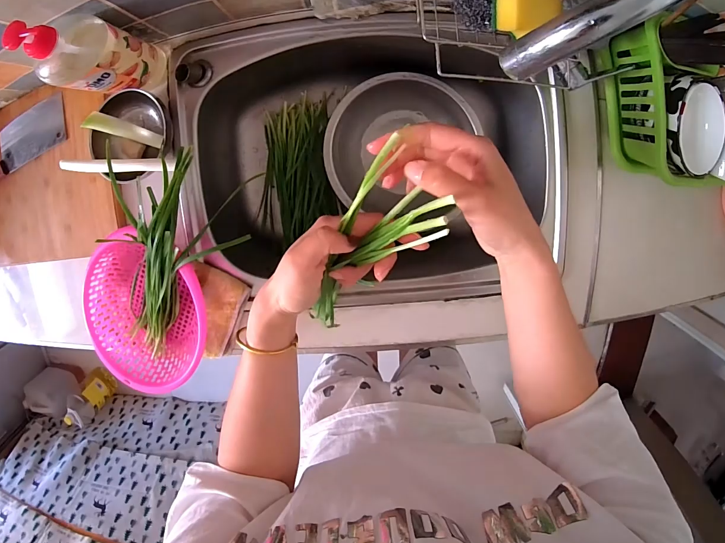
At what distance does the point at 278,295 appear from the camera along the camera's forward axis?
300 mm

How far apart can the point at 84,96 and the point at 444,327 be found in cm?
66.9

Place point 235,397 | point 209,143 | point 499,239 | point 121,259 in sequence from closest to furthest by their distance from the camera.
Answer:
1. point 499,239
2. point 235,397
3. point 121,259
4. point 209,143

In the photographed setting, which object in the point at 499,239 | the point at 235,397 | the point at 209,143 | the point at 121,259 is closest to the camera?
the point at 499,239

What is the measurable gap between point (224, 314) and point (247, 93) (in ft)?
1.232

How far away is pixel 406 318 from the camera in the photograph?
54.1cm

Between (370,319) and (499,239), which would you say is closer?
(499,239)

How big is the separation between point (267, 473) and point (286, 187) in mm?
452

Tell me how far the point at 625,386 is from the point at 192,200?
207.6 centimetres

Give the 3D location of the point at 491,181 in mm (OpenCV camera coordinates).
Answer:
(92, -63, 245)

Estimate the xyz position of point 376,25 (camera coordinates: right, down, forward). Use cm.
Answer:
(2.5, -32.1, 40.1)

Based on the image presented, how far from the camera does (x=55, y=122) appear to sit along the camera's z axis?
39.1cm

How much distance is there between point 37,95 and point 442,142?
643mm

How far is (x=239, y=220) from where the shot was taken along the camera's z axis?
63.7 cm

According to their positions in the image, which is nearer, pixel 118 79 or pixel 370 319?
pixel 118 79

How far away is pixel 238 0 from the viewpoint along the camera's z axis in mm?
331

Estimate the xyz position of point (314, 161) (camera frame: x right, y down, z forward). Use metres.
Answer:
(-0.080, -0.186, 0.597)

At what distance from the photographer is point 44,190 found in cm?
42.6

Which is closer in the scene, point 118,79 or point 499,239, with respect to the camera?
point 499,239

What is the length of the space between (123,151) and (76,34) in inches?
7.64

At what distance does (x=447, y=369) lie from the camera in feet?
2.069

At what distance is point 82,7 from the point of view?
0.737 ft

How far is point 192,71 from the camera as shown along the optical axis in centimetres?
38.6
